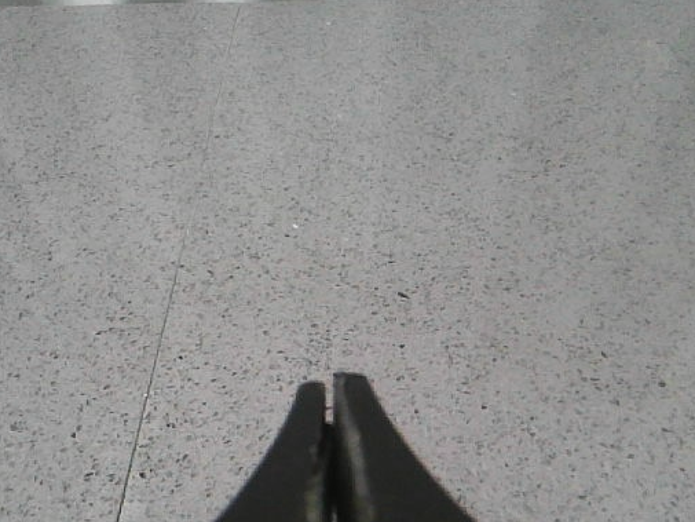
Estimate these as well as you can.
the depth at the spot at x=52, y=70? 20.9 in
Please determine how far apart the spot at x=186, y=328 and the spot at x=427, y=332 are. 4.8 in
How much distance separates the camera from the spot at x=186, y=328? 13.5 in
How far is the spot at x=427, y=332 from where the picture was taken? 13.4 in
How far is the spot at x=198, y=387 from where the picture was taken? 12.5 in
